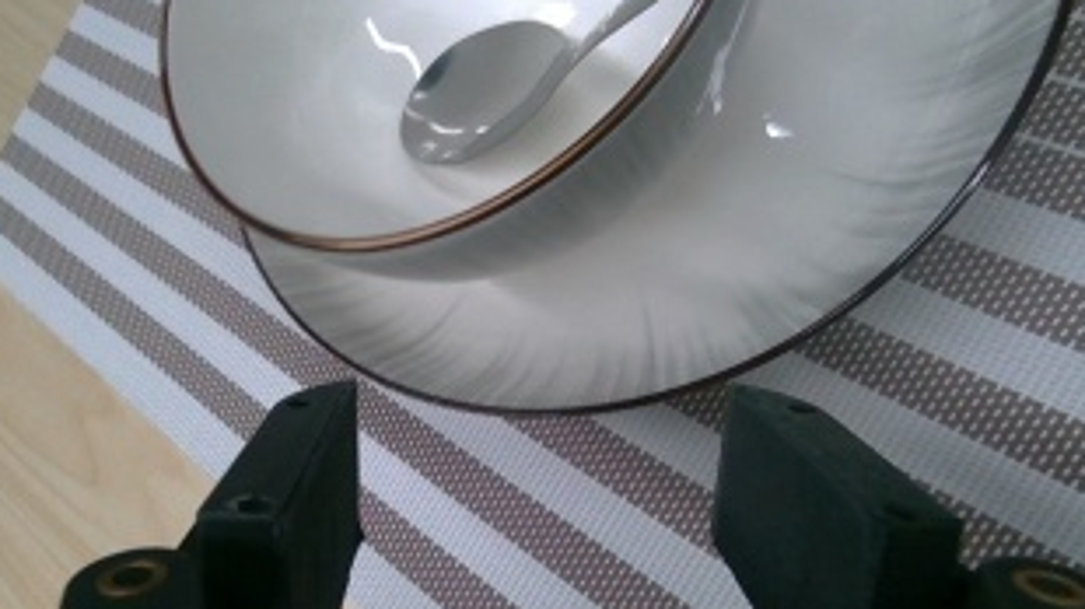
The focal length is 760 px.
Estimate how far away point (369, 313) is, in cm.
18.3
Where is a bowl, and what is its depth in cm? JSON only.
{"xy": [582, 274], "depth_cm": 17.4}
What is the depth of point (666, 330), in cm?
15.8
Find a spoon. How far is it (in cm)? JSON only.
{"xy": [488, 82], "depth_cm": 17.6}
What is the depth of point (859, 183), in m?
0.151
